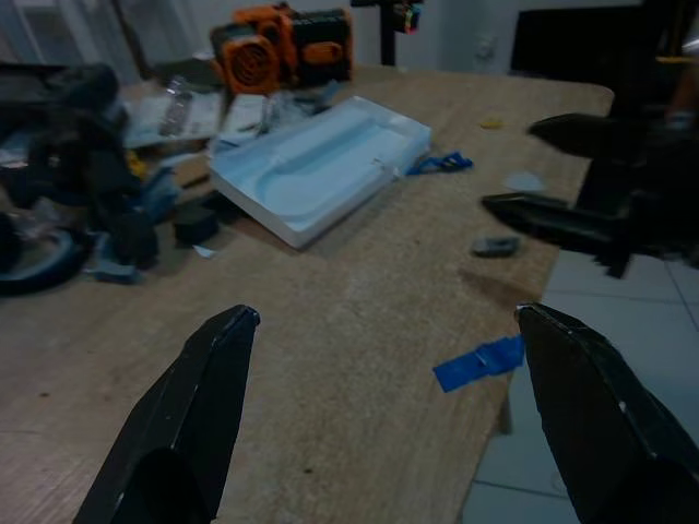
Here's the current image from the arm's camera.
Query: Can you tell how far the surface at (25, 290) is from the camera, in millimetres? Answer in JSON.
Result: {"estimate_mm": 320}
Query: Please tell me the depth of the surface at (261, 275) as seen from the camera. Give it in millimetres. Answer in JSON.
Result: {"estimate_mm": 315}
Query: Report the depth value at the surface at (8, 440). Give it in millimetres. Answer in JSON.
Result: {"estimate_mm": 231}
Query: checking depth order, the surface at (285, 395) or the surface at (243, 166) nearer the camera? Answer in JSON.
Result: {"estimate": "surface at (285, 395)"}
